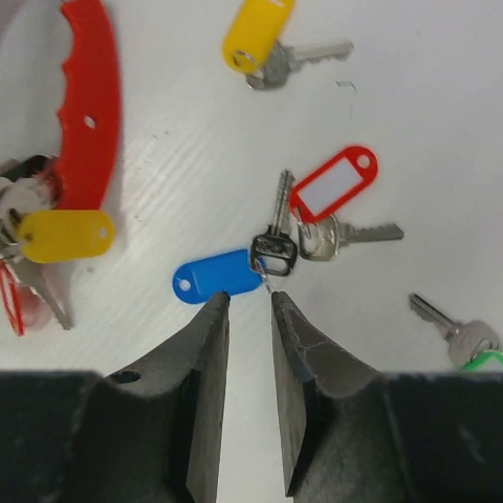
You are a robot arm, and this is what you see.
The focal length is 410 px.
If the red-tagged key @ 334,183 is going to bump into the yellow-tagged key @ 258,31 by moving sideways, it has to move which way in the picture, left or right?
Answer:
Left
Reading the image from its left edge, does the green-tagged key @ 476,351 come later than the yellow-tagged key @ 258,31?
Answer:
Yes
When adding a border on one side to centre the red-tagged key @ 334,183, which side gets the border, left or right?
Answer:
Right
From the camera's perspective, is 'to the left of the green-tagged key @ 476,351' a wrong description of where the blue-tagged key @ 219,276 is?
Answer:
No
